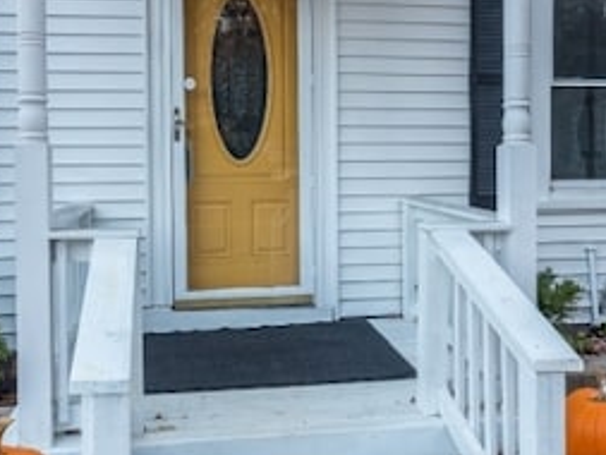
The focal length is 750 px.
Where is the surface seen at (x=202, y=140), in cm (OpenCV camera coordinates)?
(-52, -46, 380)

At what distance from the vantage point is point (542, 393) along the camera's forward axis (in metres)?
1.97

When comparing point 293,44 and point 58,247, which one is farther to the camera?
point 293,44

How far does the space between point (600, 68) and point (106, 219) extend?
2.80 metres

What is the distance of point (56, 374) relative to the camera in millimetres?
2374

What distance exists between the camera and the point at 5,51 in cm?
349

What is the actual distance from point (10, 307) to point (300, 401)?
162cm

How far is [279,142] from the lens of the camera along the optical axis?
3.89 m

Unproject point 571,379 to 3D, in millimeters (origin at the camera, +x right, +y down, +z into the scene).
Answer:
(1172, 656, 3409)

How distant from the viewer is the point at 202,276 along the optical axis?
385 cm

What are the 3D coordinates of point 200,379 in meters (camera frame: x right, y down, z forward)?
(-0.41, 0.59, 2.99)

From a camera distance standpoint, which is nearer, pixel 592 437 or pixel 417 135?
pixel 592 437

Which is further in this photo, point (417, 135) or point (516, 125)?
point (417, 135)

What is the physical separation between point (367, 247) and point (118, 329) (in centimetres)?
211

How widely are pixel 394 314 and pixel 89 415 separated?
238cm

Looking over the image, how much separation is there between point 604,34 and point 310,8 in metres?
1.69

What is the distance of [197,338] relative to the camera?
3.52 m

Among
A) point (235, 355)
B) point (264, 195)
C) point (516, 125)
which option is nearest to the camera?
point (516, 125)

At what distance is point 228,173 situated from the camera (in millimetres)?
3855

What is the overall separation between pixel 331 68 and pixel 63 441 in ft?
7.28

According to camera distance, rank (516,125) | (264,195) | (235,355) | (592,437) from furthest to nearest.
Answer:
(264,195)
(235,355)
(516,125)
(592,437)

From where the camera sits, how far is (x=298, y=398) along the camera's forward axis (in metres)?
2.82

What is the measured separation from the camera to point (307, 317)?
3.86 metres
